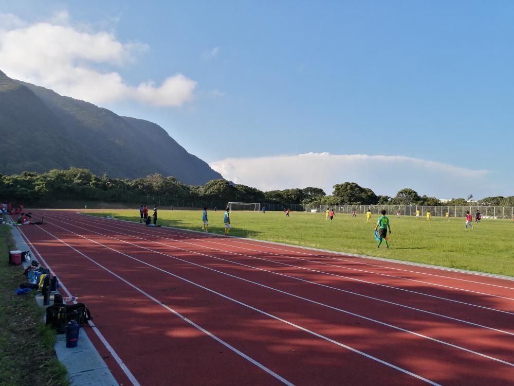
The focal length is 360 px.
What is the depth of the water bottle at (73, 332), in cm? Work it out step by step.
Edges: (73, 319), (71, 347)
Physical size: about 35.9 cm
Size in the image = sqrt((73 - 71)^2 + (347 - 319)^2) = 28 px
Depth = focal length * physical size / size in the image = 360 * 35.9 / 28 = 461.6 cm
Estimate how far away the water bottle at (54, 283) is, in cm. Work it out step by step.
Edges: (54, 275), (54, 291)
Physical size: about 31.3 cm
Size in the image = 291 - 275 = 16 px
Depth = focal length * physical size / size in the image = 360 * 31.3 / 16 = 704.2 cm
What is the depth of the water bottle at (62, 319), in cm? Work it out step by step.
Edges: (62, 305), (61, 333)
Physical size: about 40.2 cm
Size in the image = sqrt((62 - 61)^2 + (333 - 305)^2) = 28 px
Depth = focal length * physical size / size in the image = 360 * 40.2 / 28 = 516.9 cm
